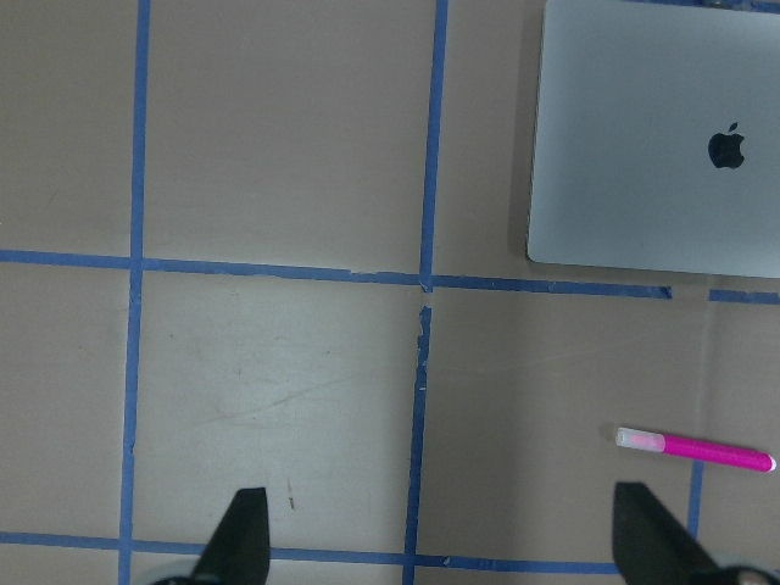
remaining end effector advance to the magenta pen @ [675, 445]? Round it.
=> The fingertips would draw level with the magenta pen @ [675, 445] after a forward move of 0.30 metres.
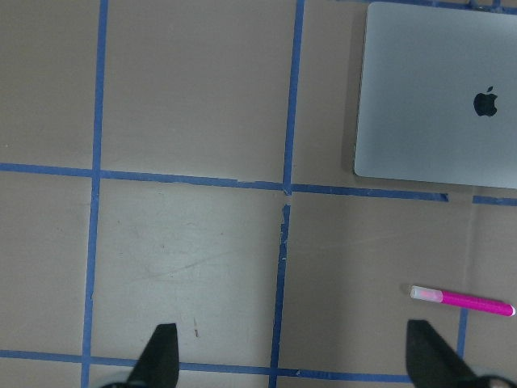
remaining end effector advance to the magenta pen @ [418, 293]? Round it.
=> The fingertips would draw level with the magenta pen @ [418, 293] after a forward move of 0.30 metres.
